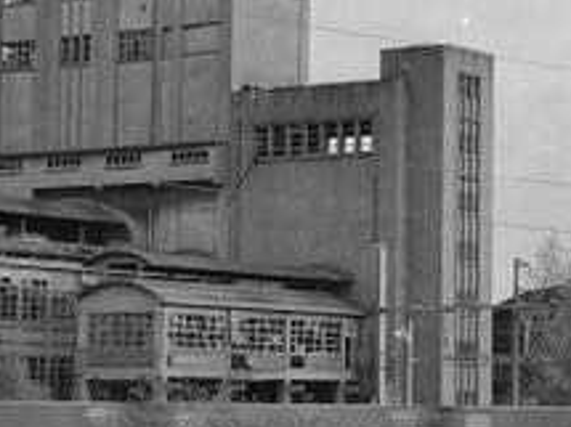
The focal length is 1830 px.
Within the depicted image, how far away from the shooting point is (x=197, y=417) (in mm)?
57651

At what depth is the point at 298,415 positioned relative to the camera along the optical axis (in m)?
57.5

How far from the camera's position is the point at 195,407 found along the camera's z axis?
57.9 m

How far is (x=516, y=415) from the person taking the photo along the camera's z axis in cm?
6975

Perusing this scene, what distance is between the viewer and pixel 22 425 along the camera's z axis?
189ft
